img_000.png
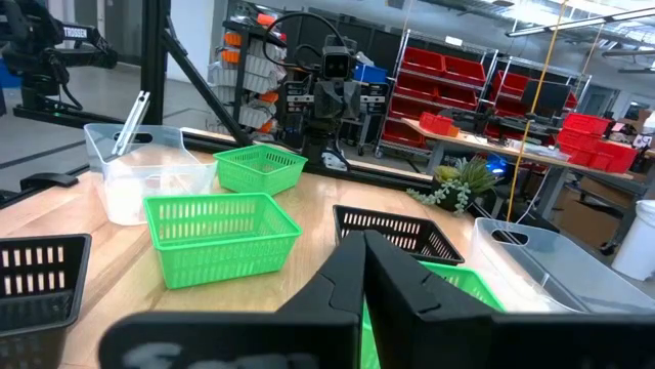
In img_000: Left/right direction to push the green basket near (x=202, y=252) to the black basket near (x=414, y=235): right.
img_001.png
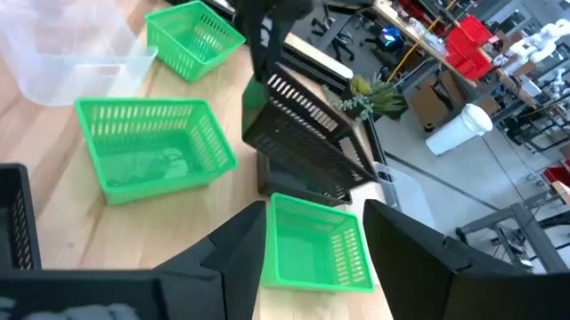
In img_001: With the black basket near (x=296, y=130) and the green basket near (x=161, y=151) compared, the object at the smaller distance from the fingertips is the black basket.
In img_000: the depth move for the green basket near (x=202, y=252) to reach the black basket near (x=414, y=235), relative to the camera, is farther
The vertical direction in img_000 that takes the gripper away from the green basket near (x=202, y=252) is up.
